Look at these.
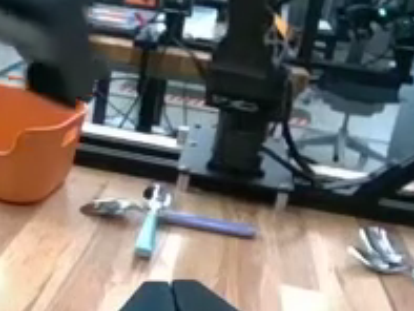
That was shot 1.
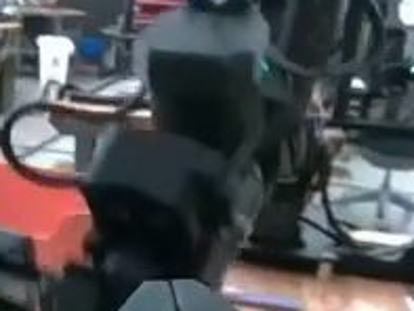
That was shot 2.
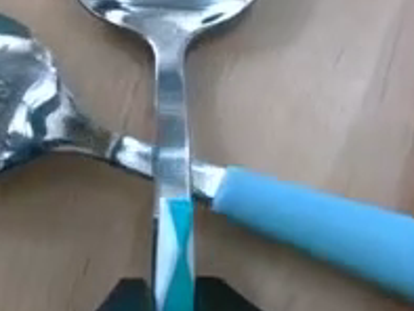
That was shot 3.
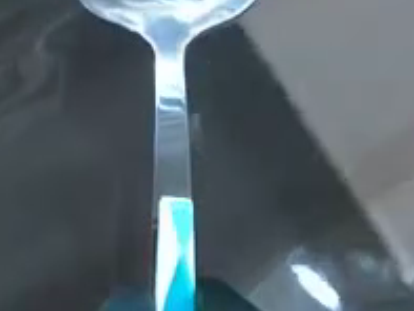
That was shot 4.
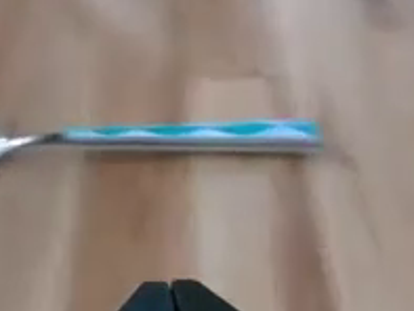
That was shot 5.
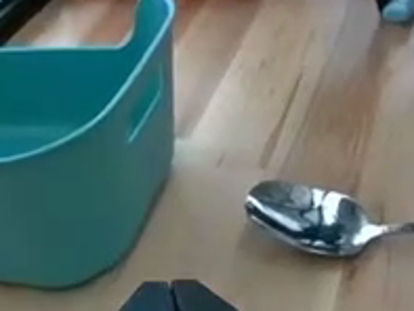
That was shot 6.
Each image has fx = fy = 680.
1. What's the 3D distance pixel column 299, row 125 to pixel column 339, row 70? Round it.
I'd say 6 cm.
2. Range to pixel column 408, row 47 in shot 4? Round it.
Somewhere near 17 cm.
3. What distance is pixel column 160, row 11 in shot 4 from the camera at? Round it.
11 cm.
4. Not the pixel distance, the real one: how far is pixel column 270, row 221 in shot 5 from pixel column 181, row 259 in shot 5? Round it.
Somewhere around 4 cm.
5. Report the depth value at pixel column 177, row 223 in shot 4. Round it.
Maybe 10 cm.
